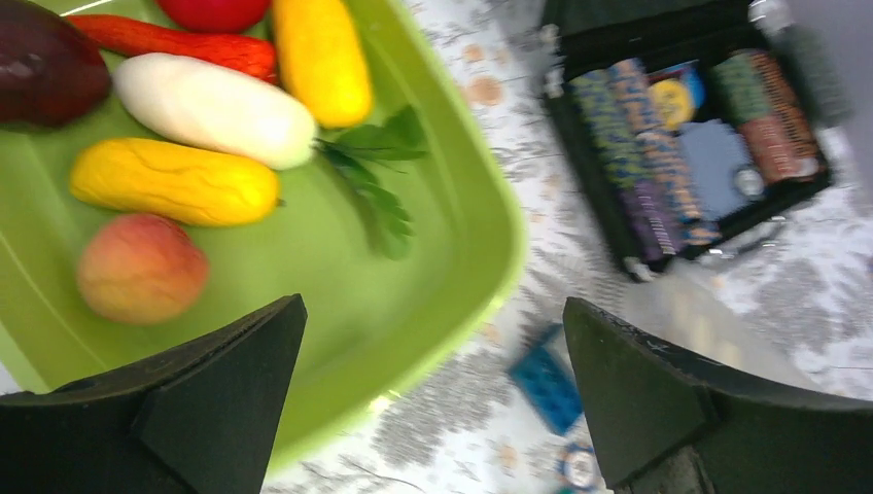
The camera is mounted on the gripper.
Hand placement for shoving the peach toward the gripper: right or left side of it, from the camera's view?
left
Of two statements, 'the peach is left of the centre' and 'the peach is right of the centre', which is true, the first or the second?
the first
